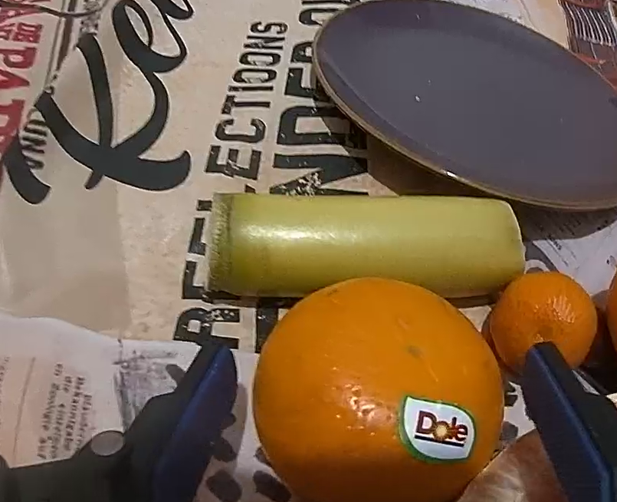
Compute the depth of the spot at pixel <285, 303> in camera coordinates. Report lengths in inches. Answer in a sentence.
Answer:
The distance between the lens and the spot at pixel <285, 303> is 6.5 inches.
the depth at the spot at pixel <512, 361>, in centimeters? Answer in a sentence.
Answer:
Looking through the camera, the spot at pixel <512, 361> is about 14.4 centimeters away.
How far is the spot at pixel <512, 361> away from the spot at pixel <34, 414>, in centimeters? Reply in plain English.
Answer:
Straight-line distance, the spot at pixel <512, 361> to the spot at pixel <34, 414>: 15.9 centimeters.
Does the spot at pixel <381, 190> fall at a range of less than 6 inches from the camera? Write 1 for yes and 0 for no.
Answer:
0
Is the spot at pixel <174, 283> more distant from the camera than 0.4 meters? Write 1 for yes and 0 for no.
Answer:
0
